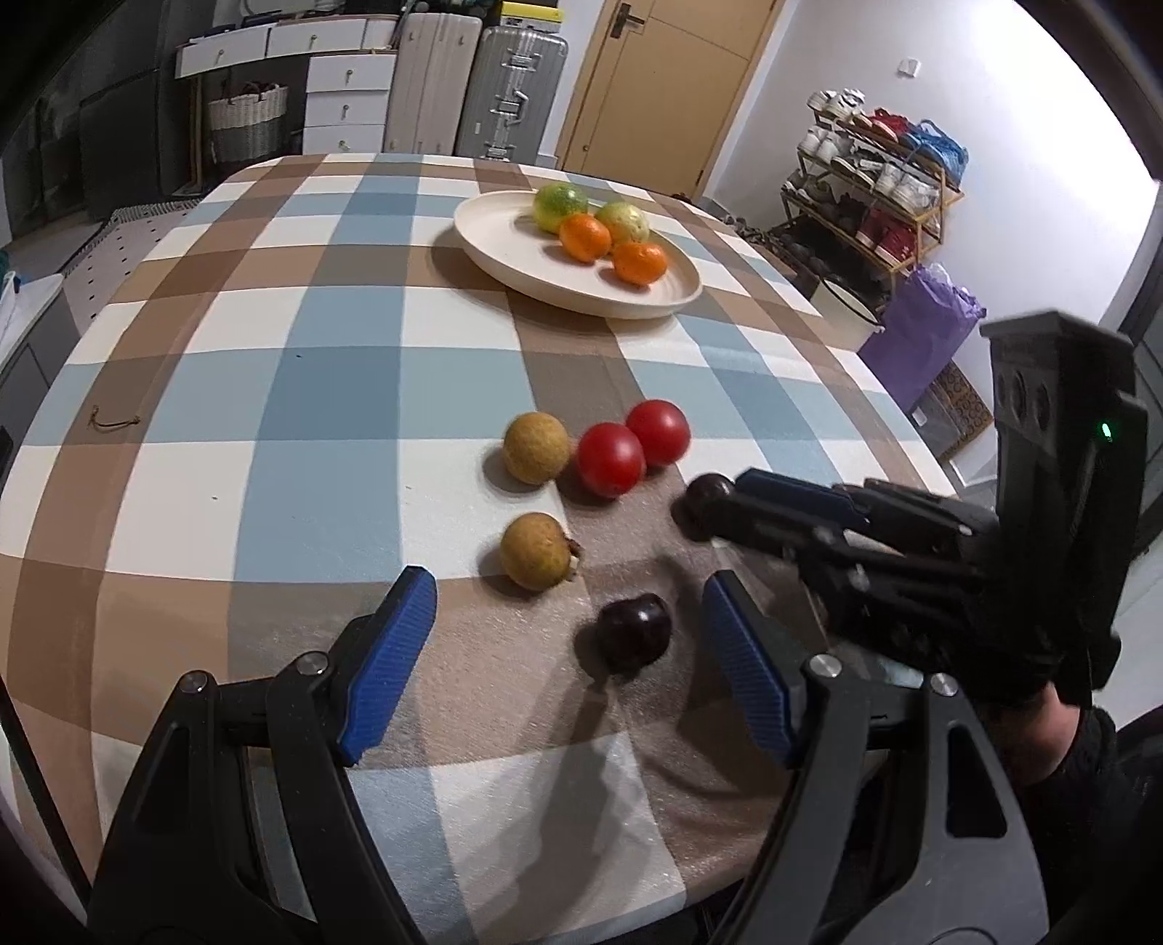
[request] I'm about to grab the yellowish fruit at [535, 451]. How wide is it? I need it in metres. Digits only.
[reply] 0.029
[request] How far is the shoe rack at [890, 208] from where the picture was taken? I need it in metres. Digits only.
[reply] 1.155
